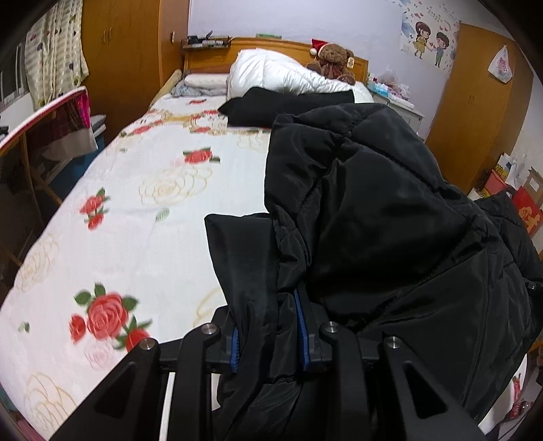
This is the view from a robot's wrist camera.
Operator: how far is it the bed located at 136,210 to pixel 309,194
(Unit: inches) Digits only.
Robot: 17.0
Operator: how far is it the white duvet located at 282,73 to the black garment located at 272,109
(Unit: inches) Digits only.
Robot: 14.5
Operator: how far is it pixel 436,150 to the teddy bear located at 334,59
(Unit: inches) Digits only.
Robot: 57.7
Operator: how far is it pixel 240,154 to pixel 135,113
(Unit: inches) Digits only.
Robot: 41.7
